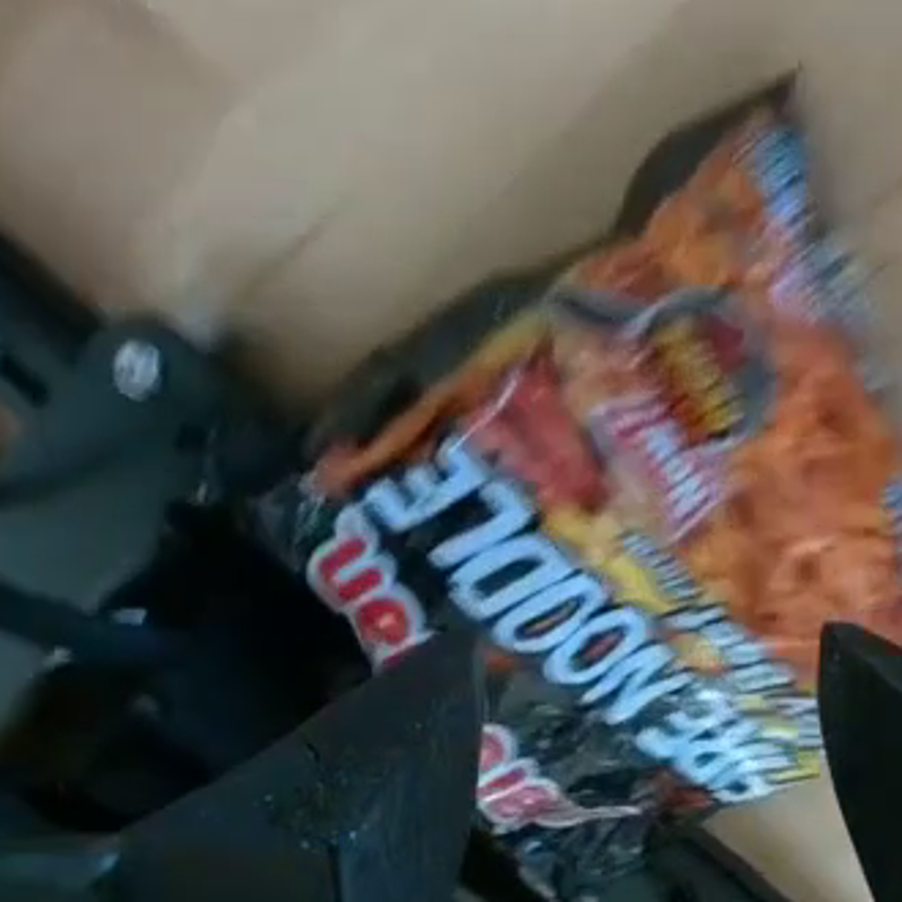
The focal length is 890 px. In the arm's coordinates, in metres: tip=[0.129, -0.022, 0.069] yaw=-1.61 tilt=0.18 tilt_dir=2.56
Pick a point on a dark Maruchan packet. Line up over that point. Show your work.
Dark Maruchan packet: at (608, 490)
Going straight down, the gripper lands at: (650, 516)
Offset right in the picture: about -0.007 m
Offset up in the picture: about 0.004 m
Picture right, in the arm's axes = (cos(yaw), sin(yaw)) = (cos(-1.61), sin(-1.61)) = (-0.039, -0.999)
Picture up, in the arm's axes = (-sin(yaw), cos(yaw)) = (0.999, -0.039)
Move = offset right * picture right + offset up * picture up = -0.007 * (-0.039, -0.999) + 0.004 * (0.999, -0.039) = (0.004, 0.007) m
Target = tip + move = (0.129, -0.022) + (0.004, 0.007) = (0.133, -0.015) m
Distance to move = sqrt(0.004^2 + 0.007^2) = 0.008 m
Lined up before the move (within 0.02 m)? 0.008 < 0.02, so yes
